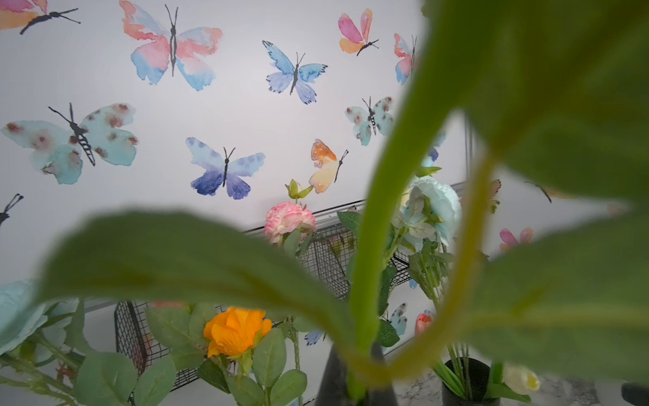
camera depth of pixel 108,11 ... 434 mm
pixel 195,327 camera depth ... 344 mm
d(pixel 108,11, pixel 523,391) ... 753 mm
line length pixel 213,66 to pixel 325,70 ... 229 mm
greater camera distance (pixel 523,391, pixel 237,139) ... pixel 237,139
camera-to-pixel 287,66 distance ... 562 mm
